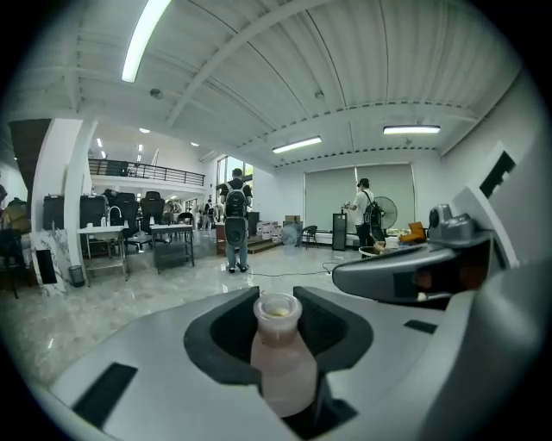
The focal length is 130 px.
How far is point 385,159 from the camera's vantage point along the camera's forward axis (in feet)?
9.807

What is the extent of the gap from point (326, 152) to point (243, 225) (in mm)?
3440

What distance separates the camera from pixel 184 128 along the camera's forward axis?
2.189 m

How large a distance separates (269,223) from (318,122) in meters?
3.503

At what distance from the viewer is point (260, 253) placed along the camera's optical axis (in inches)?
137.07

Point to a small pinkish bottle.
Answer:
[281, 362]

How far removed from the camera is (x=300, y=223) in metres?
4.678

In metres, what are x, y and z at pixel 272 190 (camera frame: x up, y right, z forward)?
(1.306, -0.164, 5.345)

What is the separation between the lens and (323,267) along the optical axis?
2.501m

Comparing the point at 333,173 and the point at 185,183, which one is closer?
the point at 333,173

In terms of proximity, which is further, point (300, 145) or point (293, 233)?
point (293, 233)

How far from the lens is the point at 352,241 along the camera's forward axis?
373.0cm

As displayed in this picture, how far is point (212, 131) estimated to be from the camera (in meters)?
2.555

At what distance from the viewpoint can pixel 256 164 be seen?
4.285 meters

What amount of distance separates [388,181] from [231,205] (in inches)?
175.13

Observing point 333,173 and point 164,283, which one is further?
point 333,173

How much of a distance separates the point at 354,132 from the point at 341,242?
118.29 inches

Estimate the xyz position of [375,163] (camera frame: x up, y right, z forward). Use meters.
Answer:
(1.786, 3.011, 3.192)
